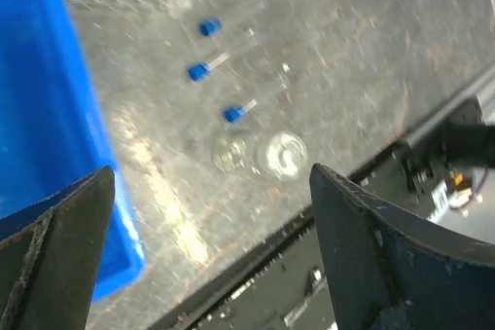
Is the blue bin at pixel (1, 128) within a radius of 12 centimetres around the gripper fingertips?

no

